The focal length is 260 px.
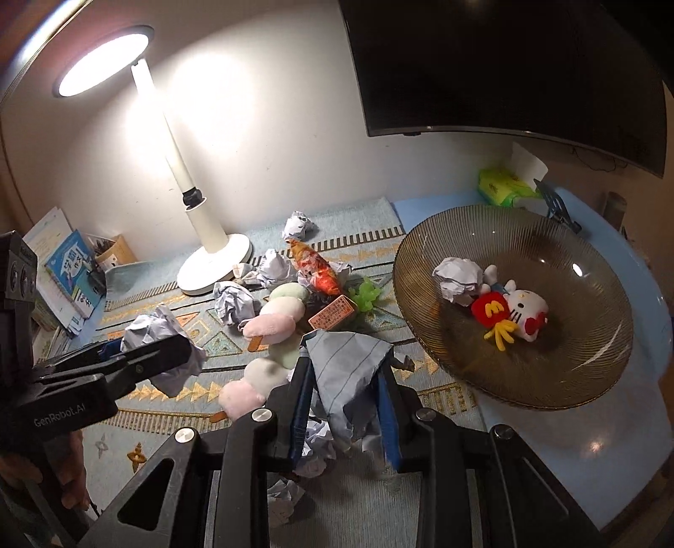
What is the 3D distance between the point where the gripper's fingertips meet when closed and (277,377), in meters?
0.122

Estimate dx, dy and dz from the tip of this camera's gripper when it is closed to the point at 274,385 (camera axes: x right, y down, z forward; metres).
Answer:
(-0.061, 0.043, 0.095)

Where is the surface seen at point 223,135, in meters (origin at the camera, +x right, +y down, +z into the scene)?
(-0.206, -0.288, 0.359)

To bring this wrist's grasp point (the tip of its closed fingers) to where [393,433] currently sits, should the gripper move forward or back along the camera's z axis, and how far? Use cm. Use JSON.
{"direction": "back", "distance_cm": 6.0}

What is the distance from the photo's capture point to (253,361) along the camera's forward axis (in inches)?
9.72

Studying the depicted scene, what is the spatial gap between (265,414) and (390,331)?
21.6 centimetres

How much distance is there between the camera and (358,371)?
0.110 meters

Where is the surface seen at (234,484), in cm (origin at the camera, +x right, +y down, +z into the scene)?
(-2.5, 4.4, 4.6)

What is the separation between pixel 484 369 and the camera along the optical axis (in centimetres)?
21.5

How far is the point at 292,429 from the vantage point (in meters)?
0.071

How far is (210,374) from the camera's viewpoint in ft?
0.915

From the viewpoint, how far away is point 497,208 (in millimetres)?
279

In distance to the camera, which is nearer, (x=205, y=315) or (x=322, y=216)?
(x=205, y=315)

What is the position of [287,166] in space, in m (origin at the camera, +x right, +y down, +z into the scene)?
(-0.095, -0.237, 0.418)

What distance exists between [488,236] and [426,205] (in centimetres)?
18.7

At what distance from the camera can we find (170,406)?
0.826 ft

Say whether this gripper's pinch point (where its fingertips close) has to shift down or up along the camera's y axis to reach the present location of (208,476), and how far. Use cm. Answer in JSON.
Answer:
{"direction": "down", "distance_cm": 1.8}

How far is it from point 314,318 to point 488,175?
17.12 inches

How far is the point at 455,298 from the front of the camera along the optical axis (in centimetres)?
25.1

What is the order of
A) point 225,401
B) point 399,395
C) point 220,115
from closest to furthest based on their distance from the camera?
point 399,395 → point 225,401 → point 220,115

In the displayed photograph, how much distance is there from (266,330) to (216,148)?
14.41 inches

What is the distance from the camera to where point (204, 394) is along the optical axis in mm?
260

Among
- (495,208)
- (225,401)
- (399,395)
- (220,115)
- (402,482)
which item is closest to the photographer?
(399,395)

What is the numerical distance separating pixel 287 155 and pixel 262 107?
10.2cm

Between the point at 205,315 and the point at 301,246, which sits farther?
the point at 205,315

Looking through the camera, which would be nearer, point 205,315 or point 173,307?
point 205,315

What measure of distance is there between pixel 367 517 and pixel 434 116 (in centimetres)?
44.8
